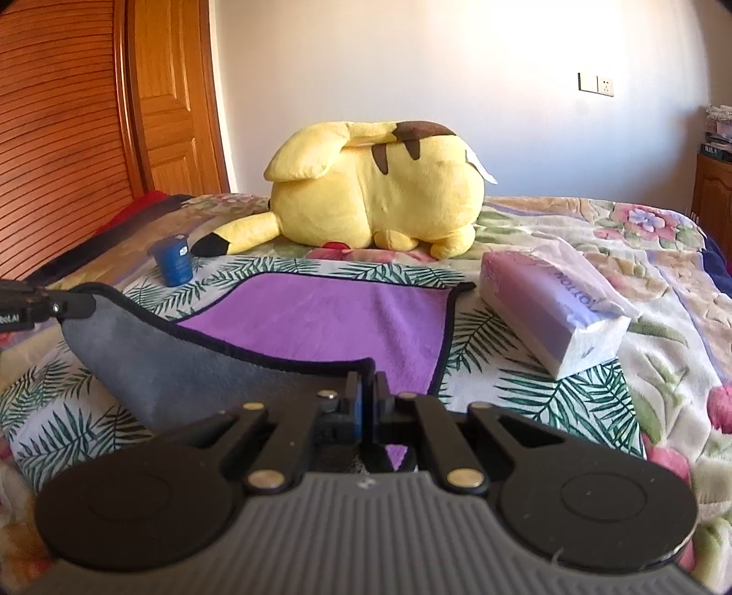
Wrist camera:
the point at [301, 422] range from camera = 7.7 centimeters
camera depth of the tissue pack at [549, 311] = 25.7 centimeters
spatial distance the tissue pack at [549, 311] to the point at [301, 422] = 24.8 centimeters
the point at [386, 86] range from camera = 132.7 centimeters
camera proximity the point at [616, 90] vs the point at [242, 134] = The point at [616, 90]
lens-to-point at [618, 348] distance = 26.2 centimeters
